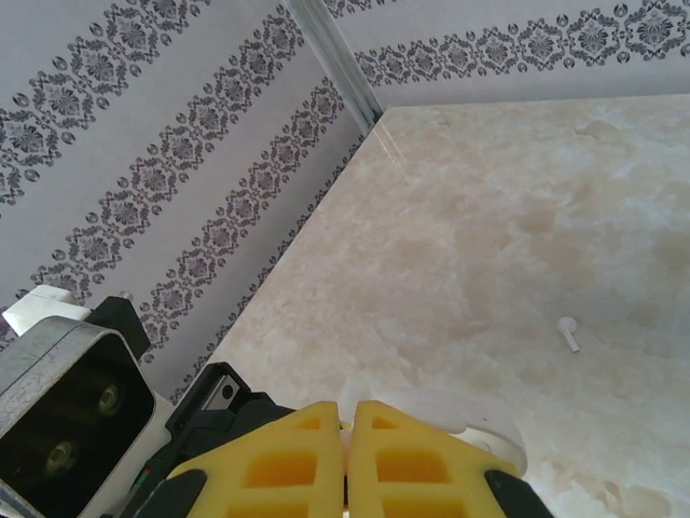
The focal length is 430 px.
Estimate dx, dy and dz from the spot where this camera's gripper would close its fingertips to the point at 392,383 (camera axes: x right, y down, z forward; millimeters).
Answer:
(50, 92, 356)

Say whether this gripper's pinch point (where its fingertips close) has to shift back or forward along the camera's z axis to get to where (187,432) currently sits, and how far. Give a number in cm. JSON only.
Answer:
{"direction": "forward", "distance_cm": 6.3}

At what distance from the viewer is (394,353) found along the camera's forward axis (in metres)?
0.469

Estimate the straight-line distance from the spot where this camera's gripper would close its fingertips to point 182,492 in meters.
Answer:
0.042

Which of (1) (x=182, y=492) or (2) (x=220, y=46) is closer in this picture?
(1) (x=182, y=492)

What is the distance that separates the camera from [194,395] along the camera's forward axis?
0.573 feet

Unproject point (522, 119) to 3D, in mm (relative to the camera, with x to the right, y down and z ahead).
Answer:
(241, -196, 574)

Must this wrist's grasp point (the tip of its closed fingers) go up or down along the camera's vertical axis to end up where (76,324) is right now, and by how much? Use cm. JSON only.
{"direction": "up", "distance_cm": 1.8}

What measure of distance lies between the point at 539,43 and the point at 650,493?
0.496m

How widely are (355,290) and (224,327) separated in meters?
0.278

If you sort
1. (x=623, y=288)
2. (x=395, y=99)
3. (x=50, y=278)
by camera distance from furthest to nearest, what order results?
(x=395, y=99), (x=50, y=278), (x=623, y=288)

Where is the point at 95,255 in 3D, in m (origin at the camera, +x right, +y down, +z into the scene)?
(-0.330, -0.011, 0.555)

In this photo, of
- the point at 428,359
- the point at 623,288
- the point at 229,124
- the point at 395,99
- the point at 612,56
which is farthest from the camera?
the point at 395,99

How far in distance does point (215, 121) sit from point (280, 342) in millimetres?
340

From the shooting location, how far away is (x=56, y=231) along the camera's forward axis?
1.703 ft

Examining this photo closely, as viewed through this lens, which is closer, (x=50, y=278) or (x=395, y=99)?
(x=50, y=278)

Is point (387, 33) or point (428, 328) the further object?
point (387, 33)

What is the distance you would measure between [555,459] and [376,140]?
21.62 inches

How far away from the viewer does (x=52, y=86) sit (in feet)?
1.596

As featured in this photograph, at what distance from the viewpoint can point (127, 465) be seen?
144 mm

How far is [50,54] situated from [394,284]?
0.479m

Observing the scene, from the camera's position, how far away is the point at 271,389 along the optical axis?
1.749ft

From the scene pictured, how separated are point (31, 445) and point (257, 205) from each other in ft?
2.059

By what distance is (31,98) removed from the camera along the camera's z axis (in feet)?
1.561

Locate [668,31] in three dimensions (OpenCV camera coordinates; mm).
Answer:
(339, -242, 440)

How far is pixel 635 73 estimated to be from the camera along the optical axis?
49.1 cm

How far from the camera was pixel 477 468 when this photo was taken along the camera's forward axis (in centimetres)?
6.3
